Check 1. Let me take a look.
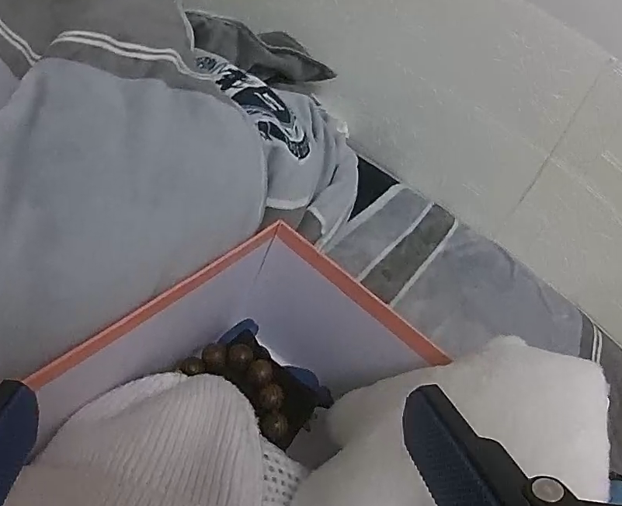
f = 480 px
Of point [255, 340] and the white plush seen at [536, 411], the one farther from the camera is point [255, 340].
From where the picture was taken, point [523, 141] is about 62.6 cm away.
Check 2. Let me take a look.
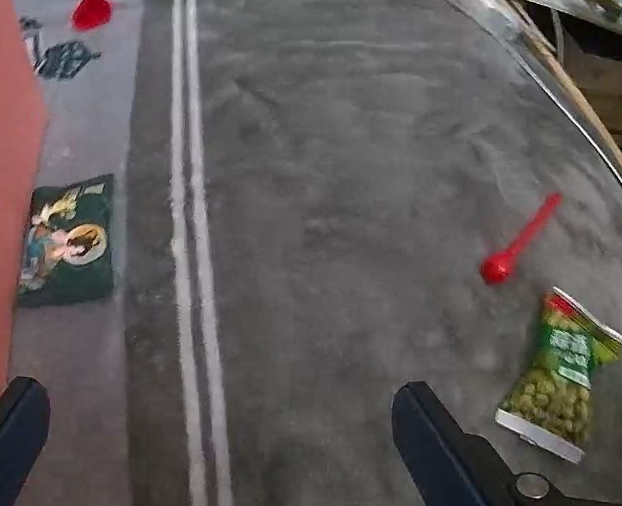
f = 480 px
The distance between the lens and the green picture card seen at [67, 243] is 23.7 cm.
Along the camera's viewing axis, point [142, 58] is 32.0 cm out.
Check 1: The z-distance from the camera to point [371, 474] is 24.0 cm.
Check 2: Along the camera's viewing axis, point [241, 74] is 32.6 cm out.
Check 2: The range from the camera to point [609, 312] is 28.7 cm.
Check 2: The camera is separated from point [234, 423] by 21.3 cm.
